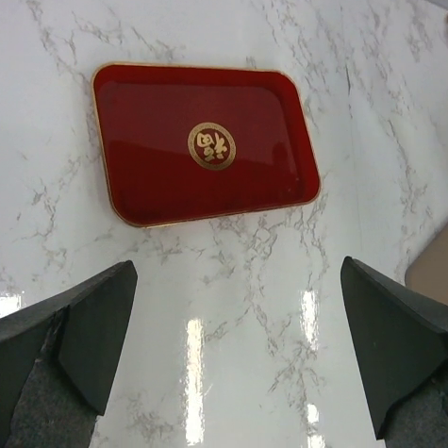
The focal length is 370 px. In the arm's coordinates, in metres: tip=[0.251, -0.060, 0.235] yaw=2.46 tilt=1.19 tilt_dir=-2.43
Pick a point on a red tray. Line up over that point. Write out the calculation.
Red tray: pixel (202, 141)
Going straight down, the gripper lands at: (143, 302)
Gap right in the picture ≈ 0.051 m
Gap up in the picture ≈ 0.171 m
Picture right, in the arm's axes = (cos(yaw), sin(yaw)) = (cos(2.46), sin(2.46)) = (-0.777, 0.630)
Picture up, in the arm's axes = (-sin(yaw), cos(yaw)) = (-0.630, -0.777)
Move = gap right × picture right + gap up × picture up = 0.051 × (-0.777, 0.630) + 0.171 × (-0.630, -0.777) = (-0.147, -0.101) m
New position = tip + move = (0.251, -0.060) + (-0.147, -0.101) = (0.104, -0.161) m
Distance to move = √((-0.147)² + (-0.101)²) = 0.178 m
Lined up to begin with (within 0.02 m)? 0.178 ≥ 0.02, so no
